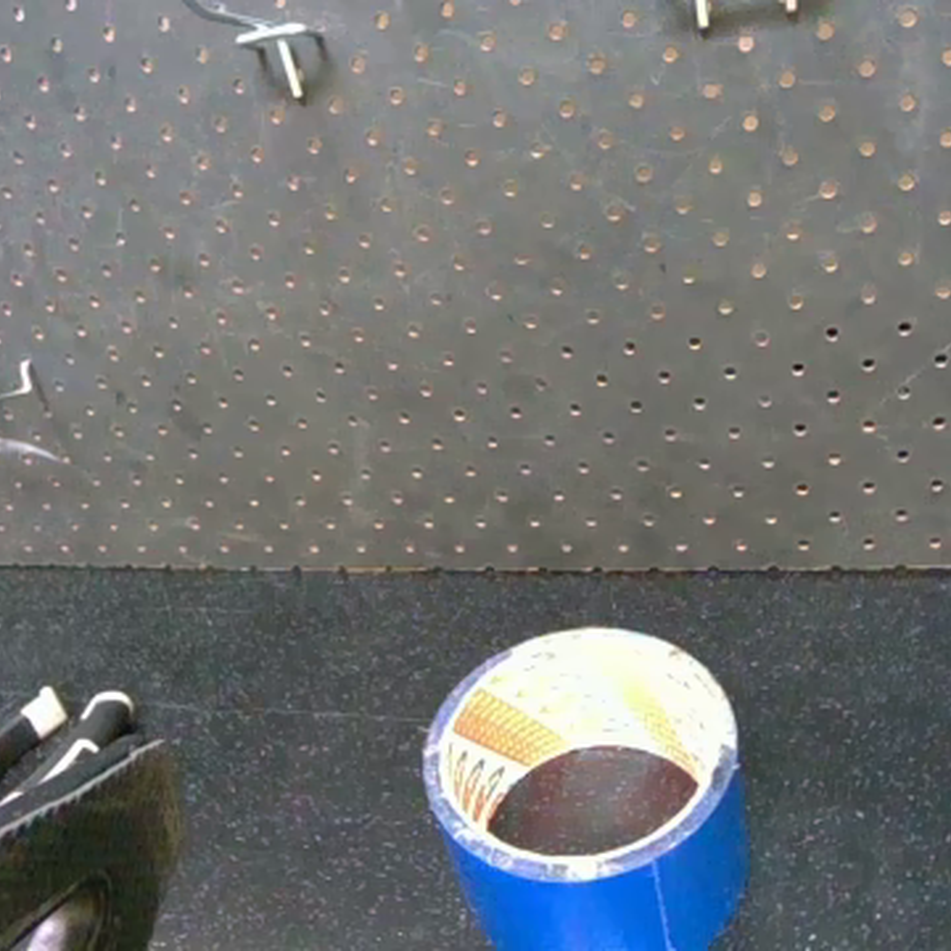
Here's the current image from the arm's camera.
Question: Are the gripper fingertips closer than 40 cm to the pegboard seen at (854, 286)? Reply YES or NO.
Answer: YES

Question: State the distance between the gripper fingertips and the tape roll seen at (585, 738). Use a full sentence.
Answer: The gap between the jaw tips and the tape roll seen at (585, 738) is about 21.0 cm.

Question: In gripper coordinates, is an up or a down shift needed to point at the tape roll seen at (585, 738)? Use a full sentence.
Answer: In the gripper's frame, the vertical direction toward the tape roll seen at (585, 738) is down.

